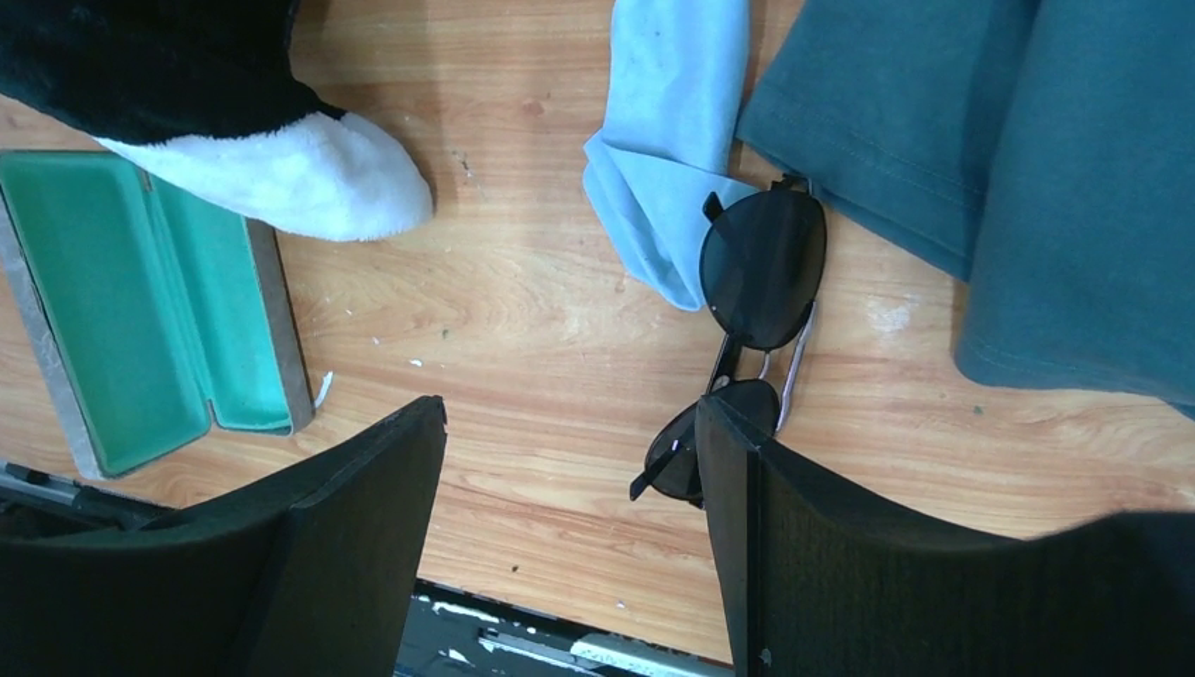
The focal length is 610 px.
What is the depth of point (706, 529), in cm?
28.3
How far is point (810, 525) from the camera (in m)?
0.074
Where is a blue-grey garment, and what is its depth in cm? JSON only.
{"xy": [981, 120], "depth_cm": 20.1}
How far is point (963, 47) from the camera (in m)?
0.197
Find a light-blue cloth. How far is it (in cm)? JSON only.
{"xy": [657, 151], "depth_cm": 23.5}
